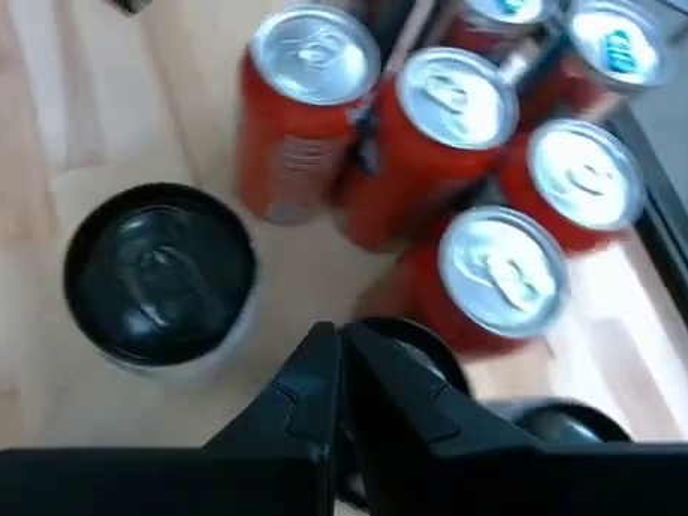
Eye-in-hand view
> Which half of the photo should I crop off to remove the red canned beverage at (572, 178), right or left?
right
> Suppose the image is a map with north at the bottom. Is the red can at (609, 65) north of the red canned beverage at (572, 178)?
no
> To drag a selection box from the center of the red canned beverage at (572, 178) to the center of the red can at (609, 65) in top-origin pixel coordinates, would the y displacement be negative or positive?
negative
